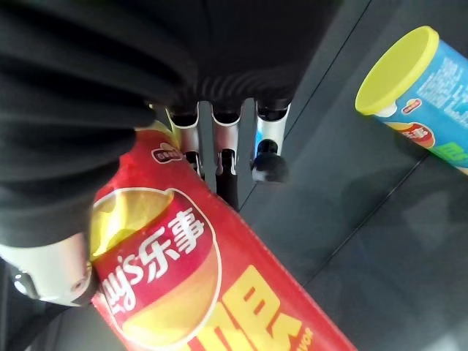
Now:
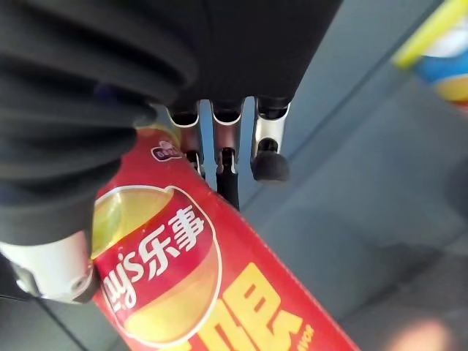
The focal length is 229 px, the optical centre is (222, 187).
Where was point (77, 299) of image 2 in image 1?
on the gripper
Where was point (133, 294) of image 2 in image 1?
moved
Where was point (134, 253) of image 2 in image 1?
moved
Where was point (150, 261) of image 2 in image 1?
moved
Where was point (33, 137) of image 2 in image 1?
on the gripper
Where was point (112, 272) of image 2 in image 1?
moved
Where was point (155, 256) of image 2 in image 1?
moved
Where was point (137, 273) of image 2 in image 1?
moved
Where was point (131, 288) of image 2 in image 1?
moved
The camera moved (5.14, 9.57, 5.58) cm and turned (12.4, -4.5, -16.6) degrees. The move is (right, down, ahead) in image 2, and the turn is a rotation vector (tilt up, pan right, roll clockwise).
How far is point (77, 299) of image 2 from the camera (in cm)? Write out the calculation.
Same point in image 1: it moves with the camera, so can't triangulate
Estimated depth ≈ 7.9 cm
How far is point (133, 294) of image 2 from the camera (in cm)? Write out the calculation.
Same point in image 1: it moved, so can't triangulate
Estimated depth ≈ 8.0 cm
